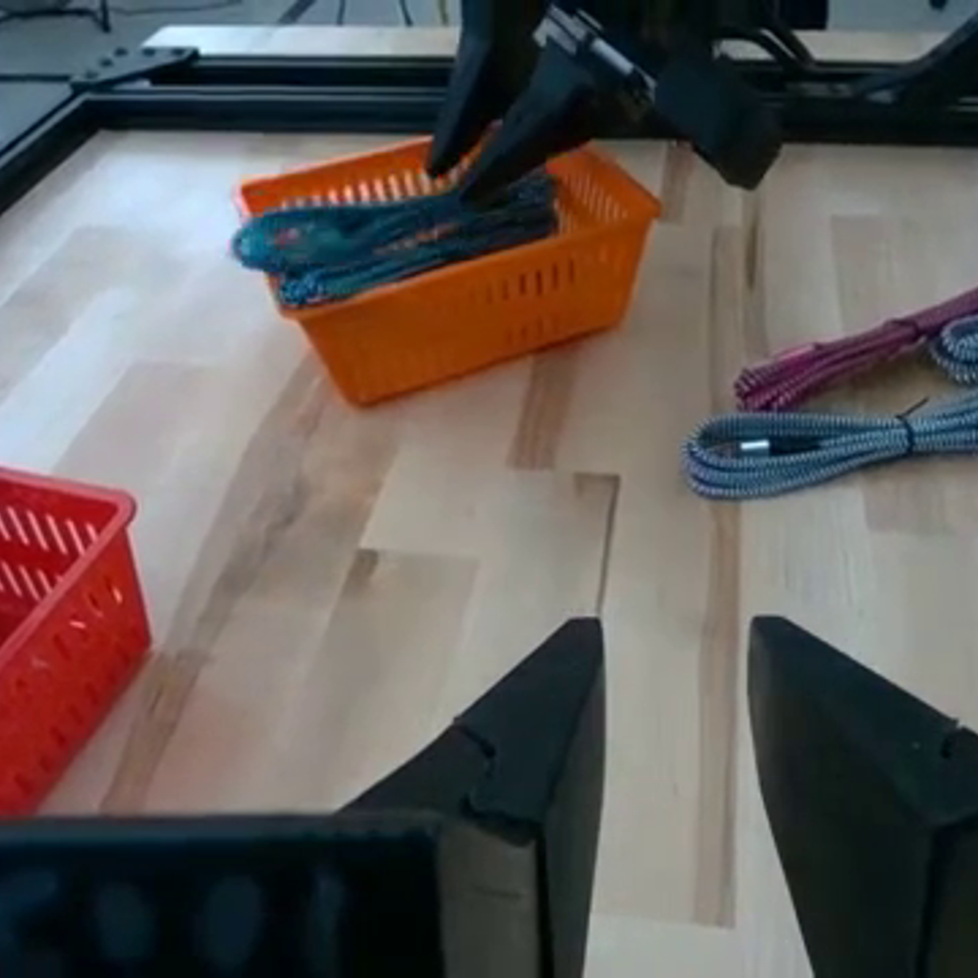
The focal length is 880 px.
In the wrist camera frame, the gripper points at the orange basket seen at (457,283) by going up.
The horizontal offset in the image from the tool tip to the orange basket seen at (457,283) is 2.5 in to the left.
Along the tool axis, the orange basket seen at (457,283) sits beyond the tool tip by 9.4 in.
